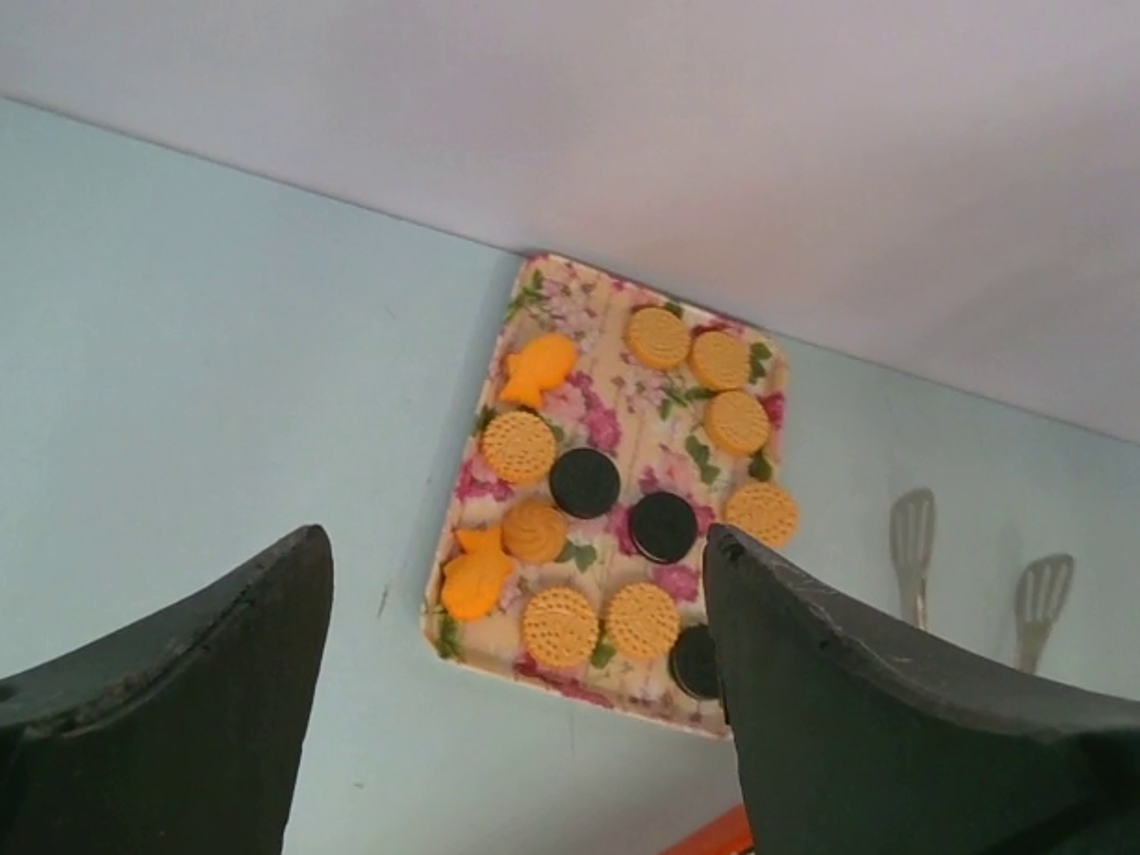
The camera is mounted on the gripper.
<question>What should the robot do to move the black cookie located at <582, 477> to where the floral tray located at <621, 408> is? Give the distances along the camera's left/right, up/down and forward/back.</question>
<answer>Right by 3.0 centimetres, up by 4.6 centimetres and forward by 4.1 centimetres</answer>
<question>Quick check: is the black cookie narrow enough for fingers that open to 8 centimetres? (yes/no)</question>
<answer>Yes</answer>
